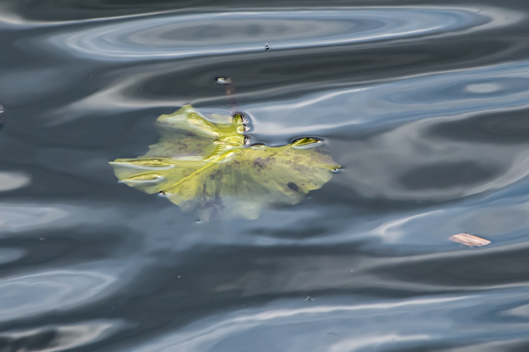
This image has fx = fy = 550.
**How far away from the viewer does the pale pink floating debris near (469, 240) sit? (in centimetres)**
The camera is 29.7 centimetres from the pale pink floating debris near (469, 240).

